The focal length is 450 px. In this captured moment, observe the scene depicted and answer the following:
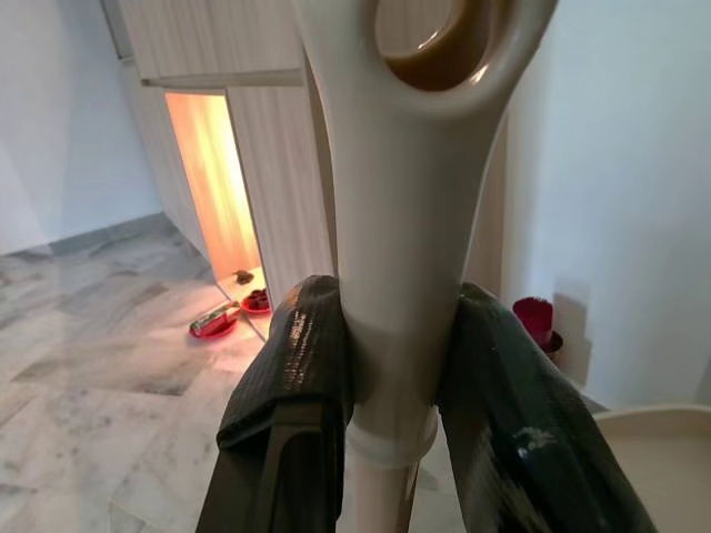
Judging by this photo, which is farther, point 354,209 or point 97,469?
point 97,469

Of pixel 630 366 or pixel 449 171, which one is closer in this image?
pixel 449 171

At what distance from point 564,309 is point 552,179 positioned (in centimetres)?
27.6

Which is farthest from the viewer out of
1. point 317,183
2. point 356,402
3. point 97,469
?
point 97,469

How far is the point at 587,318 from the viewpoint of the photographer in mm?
912

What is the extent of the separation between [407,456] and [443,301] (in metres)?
0.045

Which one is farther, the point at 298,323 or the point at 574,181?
the point at 574,181

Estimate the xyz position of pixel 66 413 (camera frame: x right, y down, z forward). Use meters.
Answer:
(-0.805, 0.415, 1.242)

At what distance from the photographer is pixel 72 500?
3.234ft

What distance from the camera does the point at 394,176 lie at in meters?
0.061

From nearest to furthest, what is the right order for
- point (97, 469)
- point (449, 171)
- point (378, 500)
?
point (449, 171), point (378, 500), point (97, 469)

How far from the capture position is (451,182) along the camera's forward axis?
62 millimetres

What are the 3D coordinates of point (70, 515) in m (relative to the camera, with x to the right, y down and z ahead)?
(-0.605, 0.532, 0.950)

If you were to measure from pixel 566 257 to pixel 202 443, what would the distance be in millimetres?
927

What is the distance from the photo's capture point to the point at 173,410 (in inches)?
47.47

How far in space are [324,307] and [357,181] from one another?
0.025 meters

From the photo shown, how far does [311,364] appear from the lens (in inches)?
2.64

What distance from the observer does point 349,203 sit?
67 millimetres

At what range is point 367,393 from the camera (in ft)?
0.281

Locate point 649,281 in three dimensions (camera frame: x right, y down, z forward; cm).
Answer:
(51.2, 3.3, 79.6)

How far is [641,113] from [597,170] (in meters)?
0.110

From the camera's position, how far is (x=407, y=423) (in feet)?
0.301

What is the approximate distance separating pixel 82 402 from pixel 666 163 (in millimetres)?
1500
